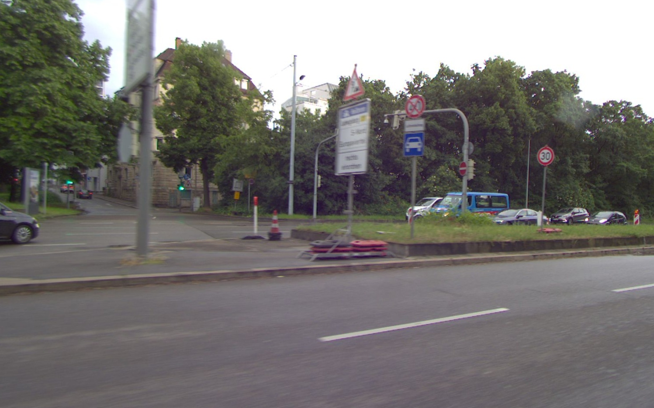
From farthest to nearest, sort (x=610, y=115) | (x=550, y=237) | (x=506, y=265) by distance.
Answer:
(x=610, y=115) → (x=550, y=237) → (x=506, y=265)

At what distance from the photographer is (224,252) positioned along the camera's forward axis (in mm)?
10266

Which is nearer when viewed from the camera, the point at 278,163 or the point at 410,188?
the point at 278,163

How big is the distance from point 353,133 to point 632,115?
58.1 m

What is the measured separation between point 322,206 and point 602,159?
38.3 metres

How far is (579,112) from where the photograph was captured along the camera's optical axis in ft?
157

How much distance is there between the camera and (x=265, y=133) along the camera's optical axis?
34438 mm

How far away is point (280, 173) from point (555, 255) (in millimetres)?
25247

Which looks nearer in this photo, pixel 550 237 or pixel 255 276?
pixel 255 276

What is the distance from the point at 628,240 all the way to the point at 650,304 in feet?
38.8

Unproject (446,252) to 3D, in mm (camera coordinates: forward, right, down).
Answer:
(10986, 3106, 1205)

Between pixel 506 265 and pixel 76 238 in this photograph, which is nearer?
pixel 506 265

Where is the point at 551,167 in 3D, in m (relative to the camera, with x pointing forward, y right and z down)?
(49.98, 26.86, -4.17)

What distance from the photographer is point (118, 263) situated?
26.0 ft

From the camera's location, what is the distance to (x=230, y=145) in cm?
3619

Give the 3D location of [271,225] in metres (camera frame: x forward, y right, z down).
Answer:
(14.93, -1.89, 0.72)

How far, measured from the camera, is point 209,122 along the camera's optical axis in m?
43.2

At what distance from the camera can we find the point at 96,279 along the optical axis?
22.0 ft

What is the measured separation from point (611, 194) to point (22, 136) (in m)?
62.2

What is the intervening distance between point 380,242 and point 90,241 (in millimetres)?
9108

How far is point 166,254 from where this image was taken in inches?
371

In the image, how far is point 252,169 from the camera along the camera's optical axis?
35507 millimetres

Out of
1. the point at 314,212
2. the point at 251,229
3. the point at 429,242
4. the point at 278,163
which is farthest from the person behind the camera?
the point at 278,163
